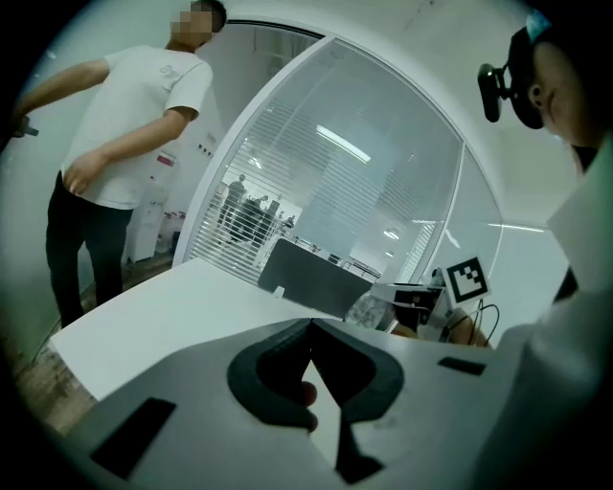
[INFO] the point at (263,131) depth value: 549 millimeters
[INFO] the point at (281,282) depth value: 611 millimeters
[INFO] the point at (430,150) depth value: 665 millimeters
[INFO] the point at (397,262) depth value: 771 millimeters
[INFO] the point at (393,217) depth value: 720 millimeters
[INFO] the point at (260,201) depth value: 612 millimeters
